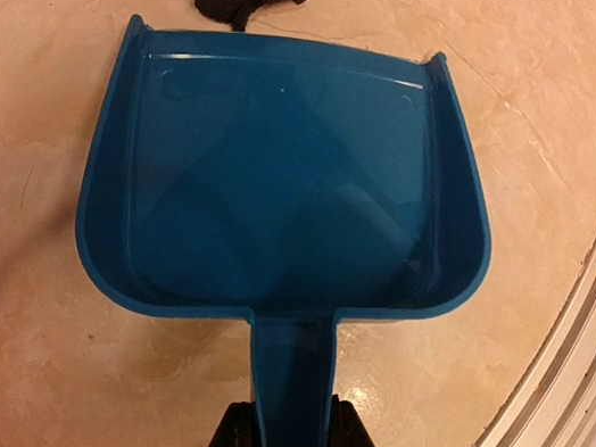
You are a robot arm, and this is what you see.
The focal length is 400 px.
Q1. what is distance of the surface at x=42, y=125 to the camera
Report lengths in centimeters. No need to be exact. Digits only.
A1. 13

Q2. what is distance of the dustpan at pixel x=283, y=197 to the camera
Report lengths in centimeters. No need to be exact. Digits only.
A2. 13

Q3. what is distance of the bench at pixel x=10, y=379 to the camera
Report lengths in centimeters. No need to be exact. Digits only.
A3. 12

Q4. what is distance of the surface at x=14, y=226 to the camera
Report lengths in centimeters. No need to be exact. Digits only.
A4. 12

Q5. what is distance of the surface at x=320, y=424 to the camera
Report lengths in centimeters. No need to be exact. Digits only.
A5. 8

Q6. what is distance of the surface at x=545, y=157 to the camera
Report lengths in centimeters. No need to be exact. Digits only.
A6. 17

